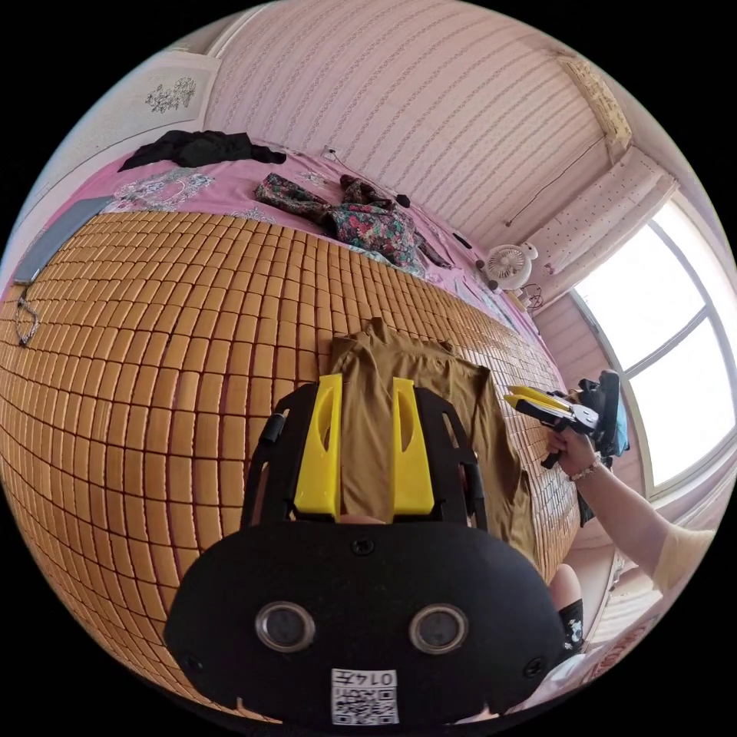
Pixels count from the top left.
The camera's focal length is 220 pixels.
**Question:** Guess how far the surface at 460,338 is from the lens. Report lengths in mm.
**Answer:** 464

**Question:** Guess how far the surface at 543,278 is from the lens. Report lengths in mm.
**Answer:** 1387

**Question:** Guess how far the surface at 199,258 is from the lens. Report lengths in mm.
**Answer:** 223

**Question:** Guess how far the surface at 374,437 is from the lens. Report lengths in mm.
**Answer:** 236

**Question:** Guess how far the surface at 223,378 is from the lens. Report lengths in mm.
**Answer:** 182

